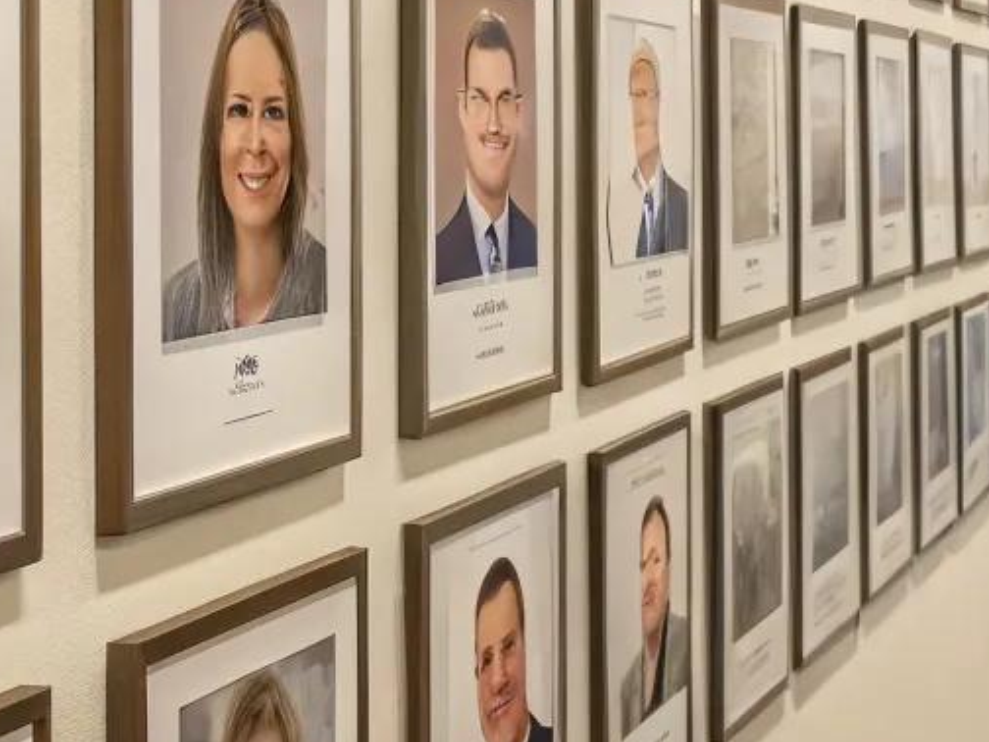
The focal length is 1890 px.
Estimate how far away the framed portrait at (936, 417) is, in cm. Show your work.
Opposite edges: (934, 317), (939, 540)
Actual size: about 31.9 cm
Size in pixels = sqrt((939 - 934)^2 + (540 - 317)^2) = 223 px
Depth = focal length * actual size / size in pixels = 1890 * 31.9 / 223 = 270.4 cm
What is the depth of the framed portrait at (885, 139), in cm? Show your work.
Opposite edges: (887, 27), (887, 284)
Actual size: about 33.4 cm
Size in pixels = 284 - 27 = 257 px
Depth = focal length * actual size / size in pixels = 1890 * 33.4 / 257 = 245.6 cm
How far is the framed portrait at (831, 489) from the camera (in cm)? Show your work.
Opposite edges: (825, 359), (827, 648)
Actual size: about 33.3 cm
Size in pixels = sqrt((827 - 825)^2 + (648 - 359)^2) = 289 px
Depth = focal length * actual size / size in pixels = 1890 * 33.3 / 289 = 217.8 cm
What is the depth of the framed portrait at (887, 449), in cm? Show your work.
Opposite edges: (886, 334), (889, 586)
Actual size: about 32.6 cm
Size in pixels = sqrt((889 - 886)^2 + (586 - 334)^2) = 252 px
Depth = focal length * actual size / size in pixels = 1890 * 32.6 / 252 = 244.5 cm
